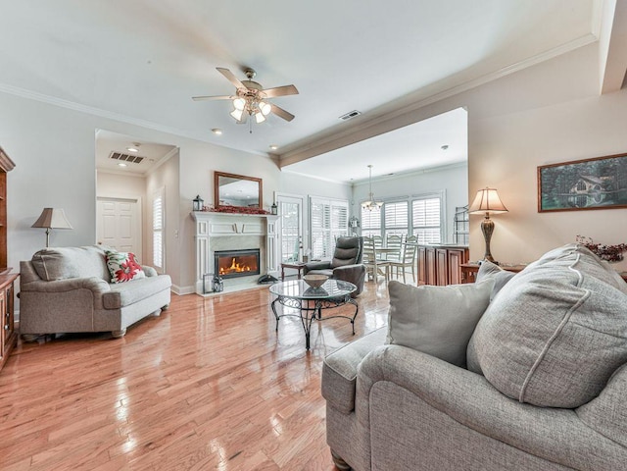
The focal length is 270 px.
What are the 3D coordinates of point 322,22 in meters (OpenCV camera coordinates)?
(0.08, -1.82, 2.34)

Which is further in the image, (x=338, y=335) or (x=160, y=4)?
(x=338, y=335)

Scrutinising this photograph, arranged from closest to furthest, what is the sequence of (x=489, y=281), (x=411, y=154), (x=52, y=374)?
(x=489, y=281) < (x=52, y=374) < (x=411, y=154)

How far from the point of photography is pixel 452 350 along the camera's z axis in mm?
1024

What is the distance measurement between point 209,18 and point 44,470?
3090 mm

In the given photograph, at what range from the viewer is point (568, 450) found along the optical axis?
2.13 feet

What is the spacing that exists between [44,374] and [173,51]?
9.87ft

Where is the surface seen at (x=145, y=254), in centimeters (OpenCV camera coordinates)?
(-410, 47, 668)

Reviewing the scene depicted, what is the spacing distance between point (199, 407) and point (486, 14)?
11.9 ft

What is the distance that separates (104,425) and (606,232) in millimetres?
4143

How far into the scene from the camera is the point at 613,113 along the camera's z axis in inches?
96.6

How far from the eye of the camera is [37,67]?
2.92 metres

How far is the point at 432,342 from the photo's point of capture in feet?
3.36

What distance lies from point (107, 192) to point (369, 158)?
587cm

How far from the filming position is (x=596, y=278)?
88 centimetres

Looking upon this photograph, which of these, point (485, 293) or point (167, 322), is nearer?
point (485, 293)

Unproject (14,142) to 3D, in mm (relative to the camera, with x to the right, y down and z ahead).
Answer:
(-3677, -1138, 3361)

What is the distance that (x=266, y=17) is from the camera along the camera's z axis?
7.49 feet

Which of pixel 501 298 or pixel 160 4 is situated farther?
pixel 160 4

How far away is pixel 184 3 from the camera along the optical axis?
2133 mm

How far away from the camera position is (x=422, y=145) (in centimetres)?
490

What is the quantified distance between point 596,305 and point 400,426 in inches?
27.1

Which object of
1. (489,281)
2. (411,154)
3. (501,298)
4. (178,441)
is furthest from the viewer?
(411,154)
